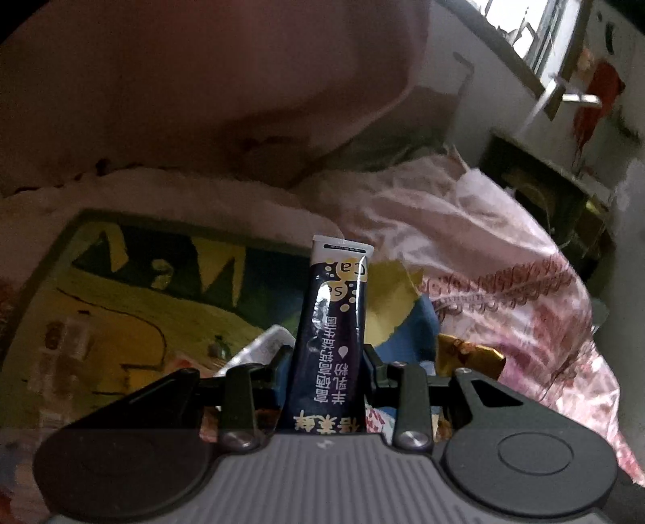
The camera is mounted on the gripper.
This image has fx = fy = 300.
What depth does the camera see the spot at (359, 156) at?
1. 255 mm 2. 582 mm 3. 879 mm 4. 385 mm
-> 2
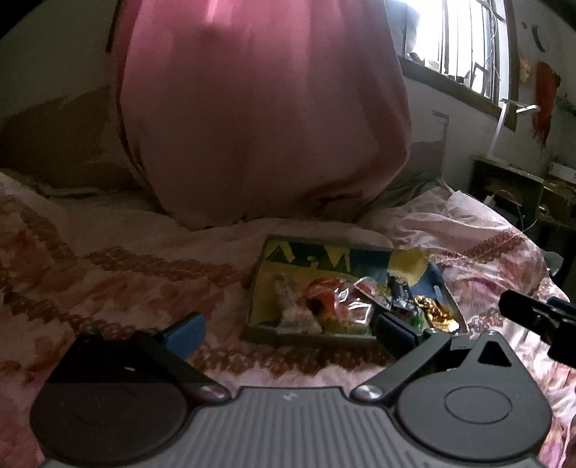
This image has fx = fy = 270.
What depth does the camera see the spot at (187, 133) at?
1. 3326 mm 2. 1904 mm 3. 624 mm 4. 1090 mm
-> 3
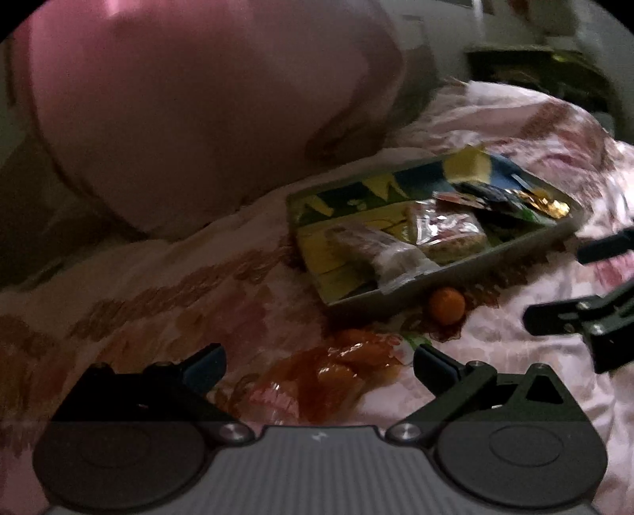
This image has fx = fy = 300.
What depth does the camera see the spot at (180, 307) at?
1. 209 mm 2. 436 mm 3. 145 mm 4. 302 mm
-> 4
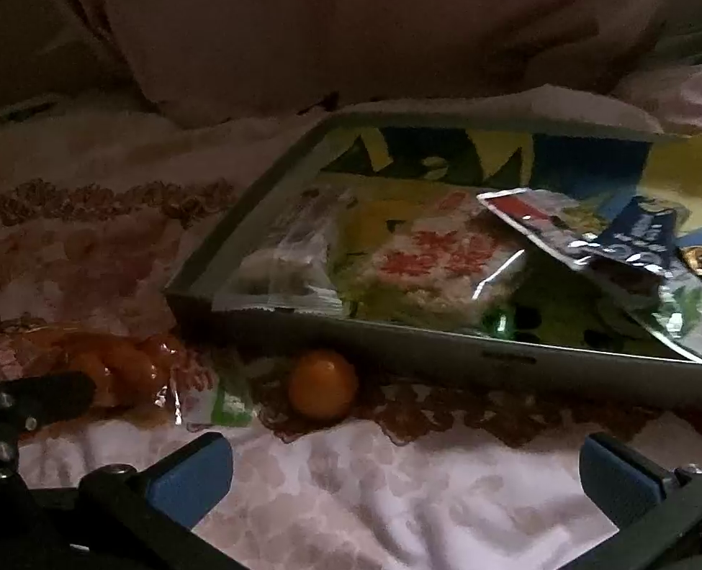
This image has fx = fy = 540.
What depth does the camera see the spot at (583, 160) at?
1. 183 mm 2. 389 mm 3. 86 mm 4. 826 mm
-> 2
